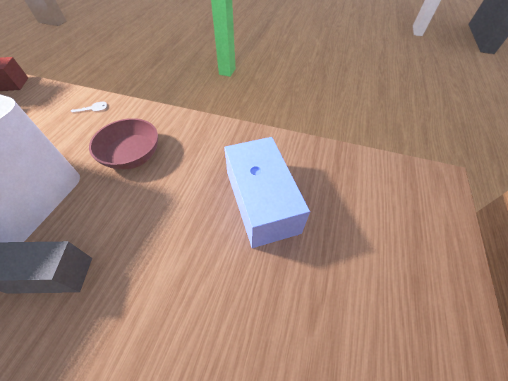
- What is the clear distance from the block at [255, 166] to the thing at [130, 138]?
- 96 mm
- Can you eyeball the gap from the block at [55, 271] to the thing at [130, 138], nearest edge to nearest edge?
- 107 mm
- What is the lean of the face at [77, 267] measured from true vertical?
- 0°
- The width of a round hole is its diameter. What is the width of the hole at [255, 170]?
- 12 mm
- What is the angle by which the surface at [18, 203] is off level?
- 90°
